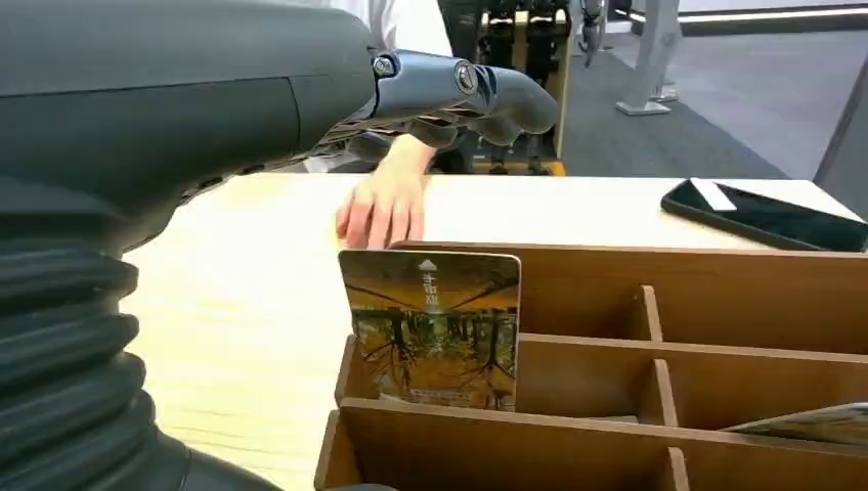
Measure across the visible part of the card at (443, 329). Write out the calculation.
True span: about 5.1 cm
Opposite edges: (352, 325), (518, 333)
Span in the image = sqrt((518 - 352)^2 + (333 - 325)^2) = 166 px
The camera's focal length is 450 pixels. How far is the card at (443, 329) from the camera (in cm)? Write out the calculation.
Distance = focal length * true span / span in the image = 450 * 5.1 / 166 = 13.8 cm
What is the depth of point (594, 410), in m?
0.14
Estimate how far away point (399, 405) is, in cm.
12.8
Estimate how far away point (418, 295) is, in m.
0.13
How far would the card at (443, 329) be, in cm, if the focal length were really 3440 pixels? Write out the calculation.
Distance = focal length * true span / span in the image = 3440 * 5.1 / 166 = 105.7 cm
